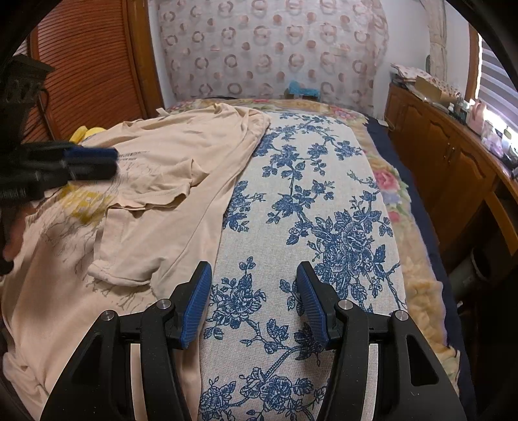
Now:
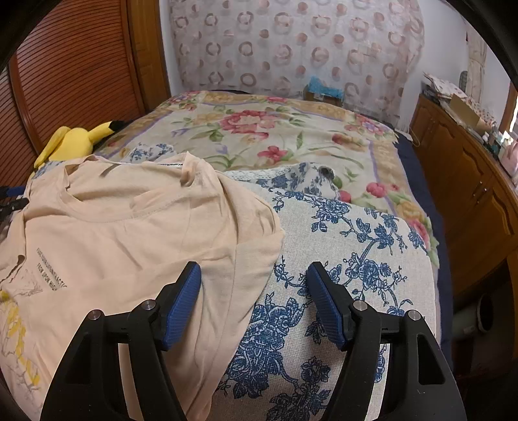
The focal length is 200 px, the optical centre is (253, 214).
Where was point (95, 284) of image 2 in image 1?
[174, 143]
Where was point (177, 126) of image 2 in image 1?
hidden
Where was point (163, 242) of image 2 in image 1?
[213, 125]
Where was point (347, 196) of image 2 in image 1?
hidden
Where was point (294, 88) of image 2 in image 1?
[276, 92]
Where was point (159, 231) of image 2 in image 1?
[210, 124]
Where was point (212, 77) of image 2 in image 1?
[202, 89]
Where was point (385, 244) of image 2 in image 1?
[319, 122]
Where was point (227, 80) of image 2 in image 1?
[215, 90]
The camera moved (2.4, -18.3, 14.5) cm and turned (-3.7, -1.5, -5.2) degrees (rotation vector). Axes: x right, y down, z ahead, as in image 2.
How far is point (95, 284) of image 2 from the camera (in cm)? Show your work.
Same point in image 1: (174, 143)
Lens distortion: too large to triangulate
Estimated depth ≈ 11.0 cm
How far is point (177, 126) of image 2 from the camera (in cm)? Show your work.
Same point in image 1: hidden, so can't triangulate
Estimated depth ≈ 84.5 cm
